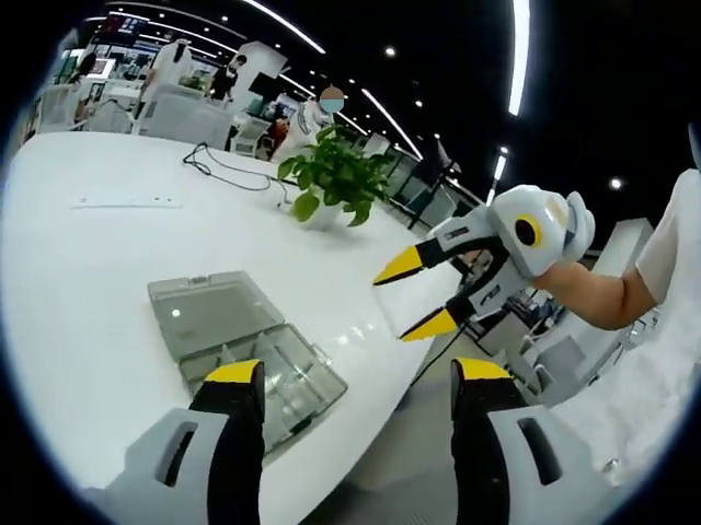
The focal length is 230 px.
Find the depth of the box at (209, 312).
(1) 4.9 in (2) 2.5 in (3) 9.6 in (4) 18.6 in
(3) 9.6 in

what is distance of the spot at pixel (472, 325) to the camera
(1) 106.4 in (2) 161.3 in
(1) 106.4 in

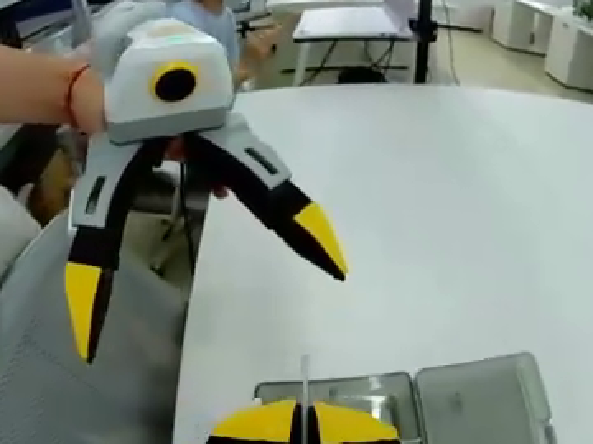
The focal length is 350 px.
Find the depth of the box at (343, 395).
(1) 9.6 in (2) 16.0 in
(1) 9.6 in

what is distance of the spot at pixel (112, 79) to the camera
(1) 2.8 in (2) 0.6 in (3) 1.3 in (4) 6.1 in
(4) 6.1 in

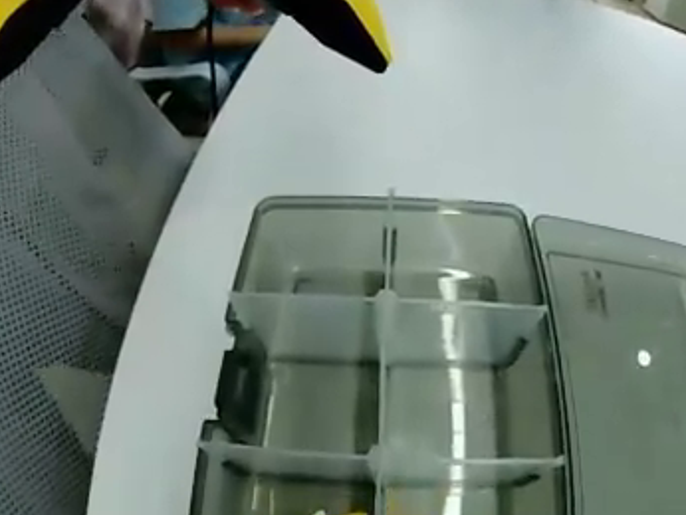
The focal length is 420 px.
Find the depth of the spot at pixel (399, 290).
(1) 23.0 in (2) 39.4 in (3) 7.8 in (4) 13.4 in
(3) 7.8 in

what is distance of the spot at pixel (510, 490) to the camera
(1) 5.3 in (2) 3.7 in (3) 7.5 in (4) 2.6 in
(1) 5.3 in

